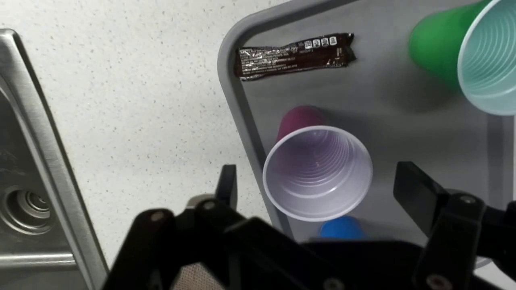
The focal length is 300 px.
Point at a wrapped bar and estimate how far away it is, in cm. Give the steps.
Position in the image: (294, 56)
Edges: (234, 66), (351, 48)
Size in pixels = √((351 − 234)² + (66 − 48)²) = 118 px
Real size ≈ 12.4 cm
Distance = focal length × real size / size in pixels = 300 × 12.4 / 118 = 31.5 cm
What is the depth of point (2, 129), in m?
0.368
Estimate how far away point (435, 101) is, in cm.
33.8
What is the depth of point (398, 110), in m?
0.344
